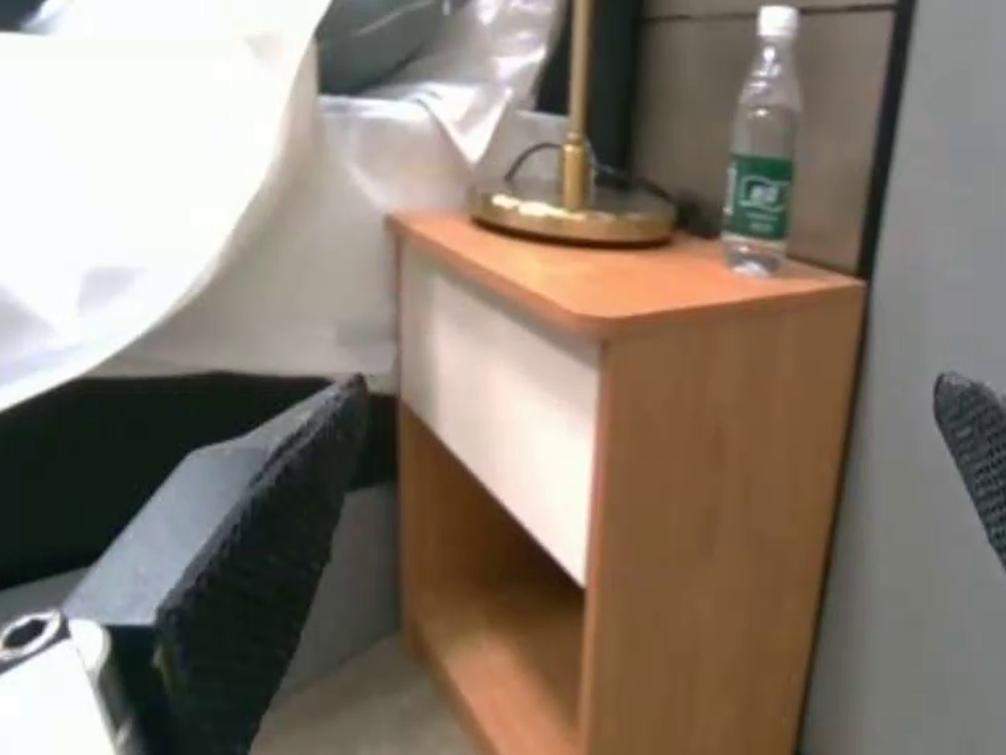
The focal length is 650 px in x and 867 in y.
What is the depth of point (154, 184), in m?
0.552
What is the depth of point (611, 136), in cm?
85.8
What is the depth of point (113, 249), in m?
0.534
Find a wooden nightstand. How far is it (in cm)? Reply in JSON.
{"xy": [698, 495], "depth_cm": 54.3}
